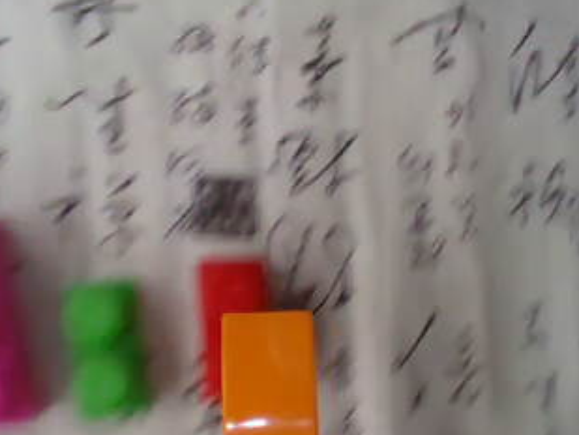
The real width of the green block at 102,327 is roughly 31 mm.
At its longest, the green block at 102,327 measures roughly 58 mm.
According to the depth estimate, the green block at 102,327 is 365 mm from the camera.
